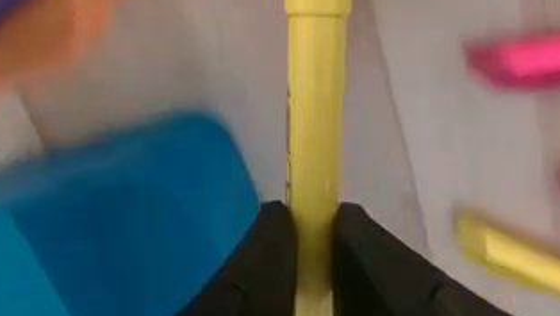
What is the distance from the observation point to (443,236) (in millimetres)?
226

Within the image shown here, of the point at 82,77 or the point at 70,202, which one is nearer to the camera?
the point at 70,202

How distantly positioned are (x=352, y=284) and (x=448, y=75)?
132mm

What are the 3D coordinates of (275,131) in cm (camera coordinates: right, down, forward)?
(-0.2, -1.0, 21.4)

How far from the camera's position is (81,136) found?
0.735 ft

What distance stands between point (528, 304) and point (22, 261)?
0.19m

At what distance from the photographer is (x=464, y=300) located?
0.07m

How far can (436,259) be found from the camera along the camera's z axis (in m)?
0.23

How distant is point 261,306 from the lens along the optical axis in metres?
0.07

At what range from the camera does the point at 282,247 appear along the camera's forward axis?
3.39 inches

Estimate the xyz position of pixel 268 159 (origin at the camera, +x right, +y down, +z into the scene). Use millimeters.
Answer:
(-5, 1, 219)

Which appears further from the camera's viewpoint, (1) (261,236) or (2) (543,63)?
(2) (543,63)

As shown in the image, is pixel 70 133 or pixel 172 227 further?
pixel 70 133

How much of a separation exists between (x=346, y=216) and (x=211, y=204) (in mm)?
81

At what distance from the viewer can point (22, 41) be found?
0.21 metres

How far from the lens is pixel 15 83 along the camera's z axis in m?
0.22

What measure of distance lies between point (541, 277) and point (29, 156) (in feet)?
0.67
